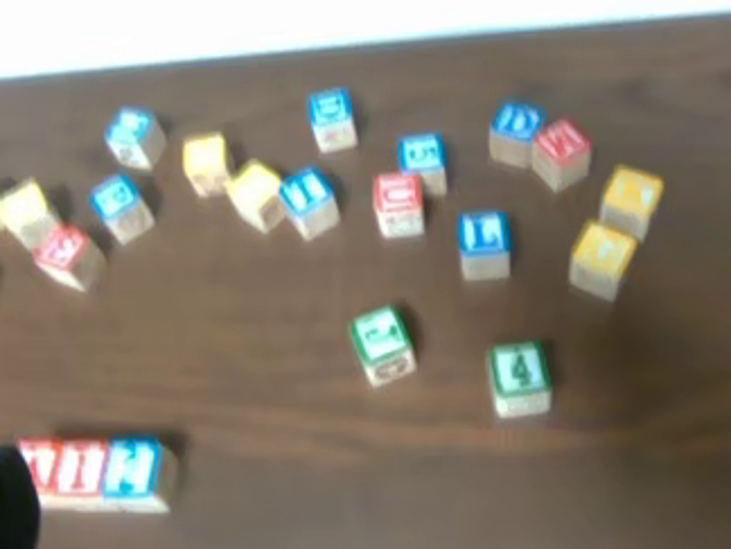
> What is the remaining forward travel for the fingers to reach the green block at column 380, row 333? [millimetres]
292 millimetres
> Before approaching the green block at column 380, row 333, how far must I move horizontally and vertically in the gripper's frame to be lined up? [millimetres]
3 millimetres left / 169 millimetres down
